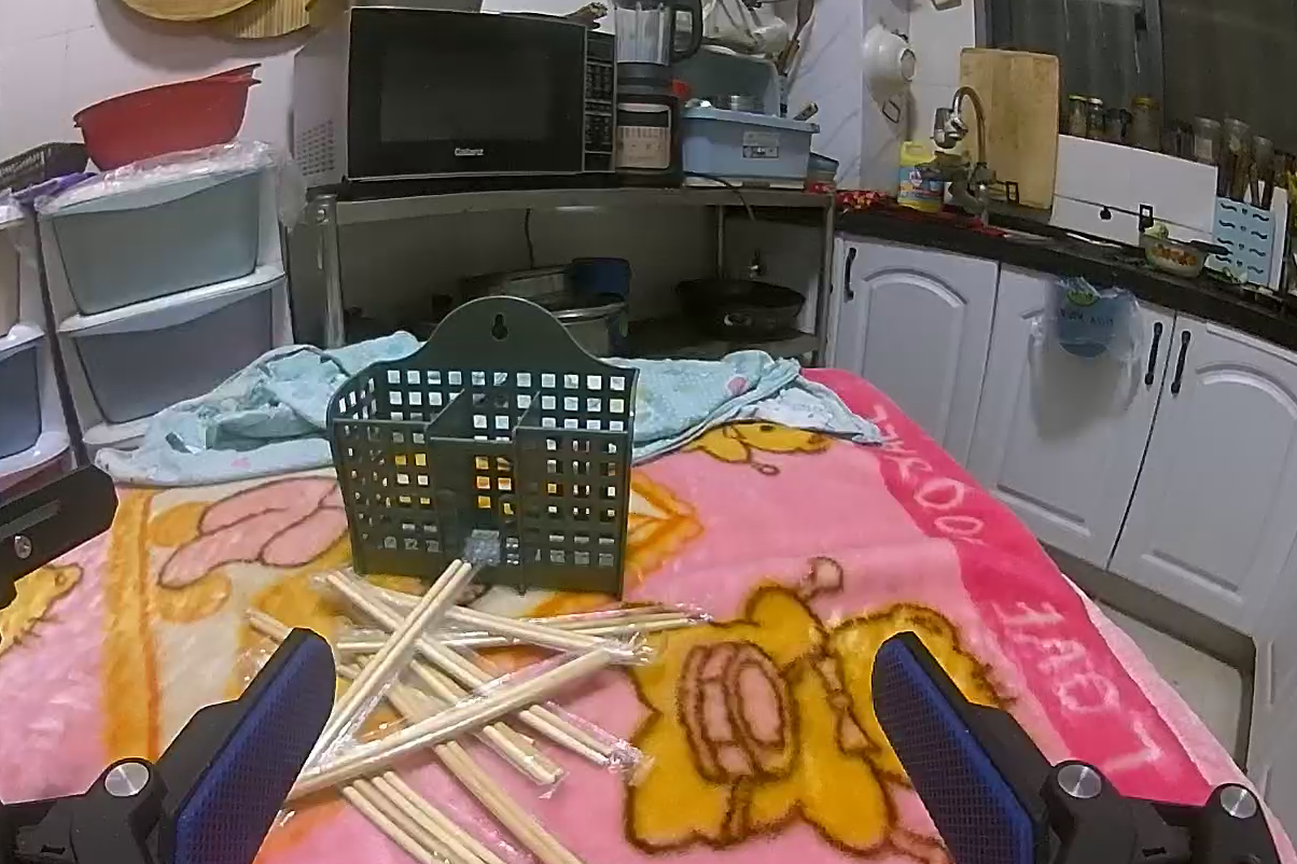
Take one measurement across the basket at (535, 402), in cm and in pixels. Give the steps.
Actual span ≈ 14.2 cm
Edge pixels: (473, 531), (490, 298)
Apparent span = √((490 − 473)² + (531 − 298)²) = 234 px
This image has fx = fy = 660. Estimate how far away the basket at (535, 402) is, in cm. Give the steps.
Depth = focal length × actual span ÷ apparent span = 660 × 14.2 ÷ 234 = 40.1 cm
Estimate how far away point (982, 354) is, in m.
1.257
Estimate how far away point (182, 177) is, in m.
0.641
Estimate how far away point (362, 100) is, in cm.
75.9
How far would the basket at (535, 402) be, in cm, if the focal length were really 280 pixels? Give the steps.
Depth = focal length × actual span ÷ apparent span = 280 × 14.2 ÷ 234 = 17.0 cm
